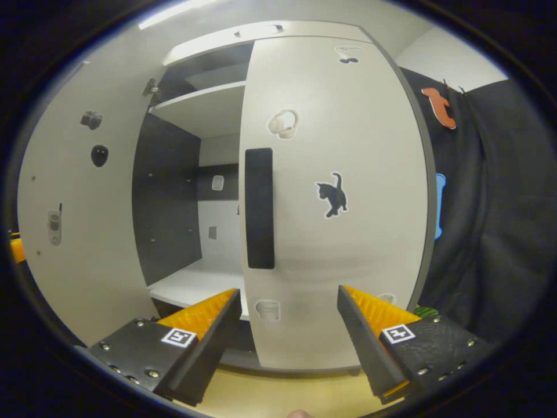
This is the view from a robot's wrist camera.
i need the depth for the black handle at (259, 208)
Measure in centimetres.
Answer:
19 cm.
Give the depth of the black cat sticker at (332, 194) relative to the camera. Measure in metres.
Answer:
0.21 m.
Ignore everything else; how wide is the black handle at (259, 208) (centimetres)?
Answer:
3 cm.
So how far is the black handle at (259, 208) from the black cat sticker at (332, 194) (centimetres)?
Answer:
9 cm.
